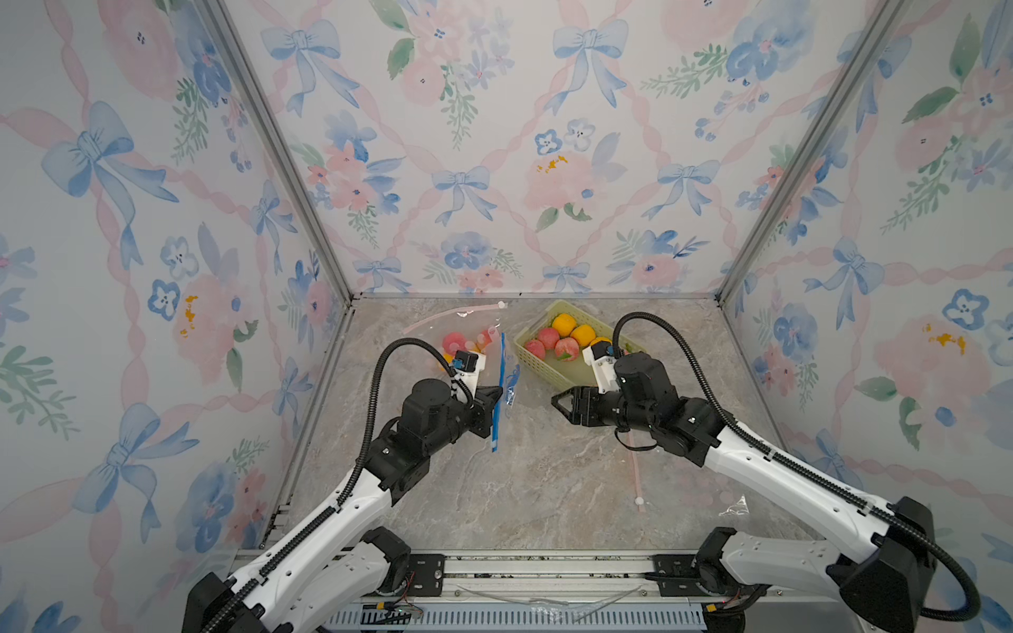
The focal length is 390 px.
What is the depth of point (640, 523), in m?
0.821
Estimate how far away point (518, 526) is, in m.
0.817
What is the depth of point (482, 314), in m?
0.912
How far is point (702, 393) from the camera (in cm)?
101.3
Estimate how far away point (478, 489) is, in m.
0.862
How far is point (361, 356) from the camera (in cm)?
108.4
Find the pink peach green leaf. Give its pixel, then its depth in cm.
(564, 347), 102.9 cm
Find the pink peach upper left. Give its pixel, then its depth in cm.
(548, 336), 104.9 cm
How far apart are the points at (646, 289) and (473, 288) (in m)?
0.550
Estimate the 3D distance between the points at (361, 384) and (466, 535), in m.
0.466
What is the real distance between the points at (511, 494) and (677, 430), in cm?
44.5
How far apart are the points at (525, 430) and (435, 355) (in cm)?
40.9
